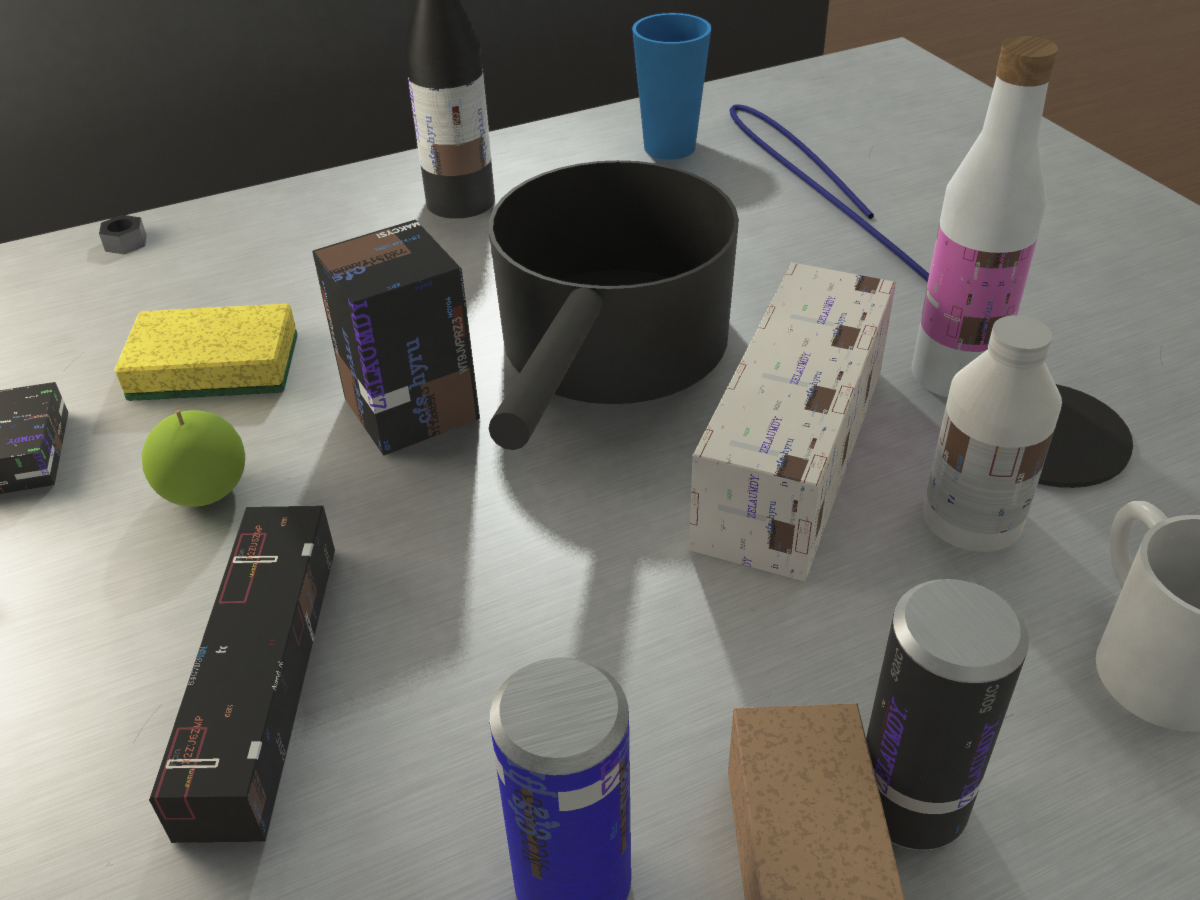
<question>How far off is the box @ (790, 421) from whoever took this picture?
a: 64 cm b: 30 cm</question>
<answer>a</answer>
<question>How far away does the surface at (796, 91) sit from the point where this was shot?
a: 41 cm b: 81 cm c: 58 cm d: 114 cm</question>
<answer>d</answer>
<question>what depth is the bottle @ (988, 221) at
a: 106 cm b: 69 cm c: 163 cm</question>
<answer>b</answer>
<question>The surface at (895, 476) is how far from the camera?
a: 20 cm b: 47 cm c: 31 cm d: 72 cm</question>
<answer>d</answer>
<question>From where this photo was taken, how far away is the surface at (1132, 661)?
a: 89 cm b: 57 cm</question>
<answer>b</answer>
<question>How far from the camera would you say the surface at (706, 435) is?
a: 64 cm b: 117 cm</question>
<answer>a</answer>
